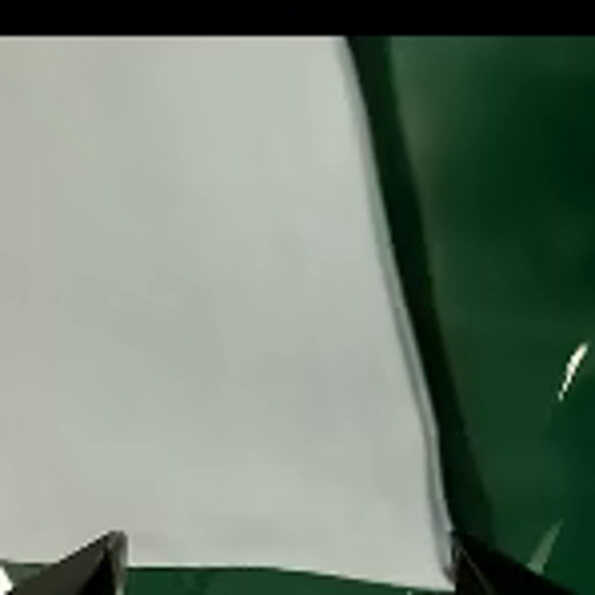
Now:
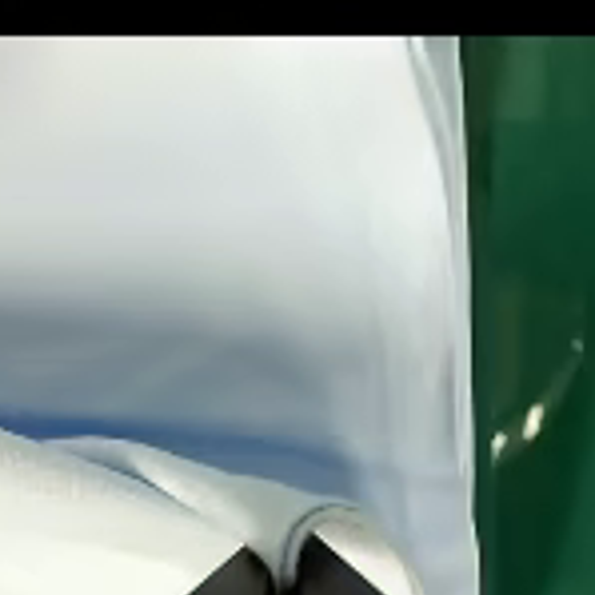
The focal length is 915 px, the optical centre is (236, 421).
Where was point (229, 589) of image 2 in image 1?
on the gripper
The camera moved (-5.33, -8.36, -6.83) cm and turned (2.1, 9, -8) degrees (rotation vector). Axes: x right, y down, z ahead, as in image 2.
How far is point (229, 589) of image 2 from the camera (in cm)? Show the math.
In image 1: it moves with the camera, so can't triangulate
Depth by eye ≈ 13.9 cm
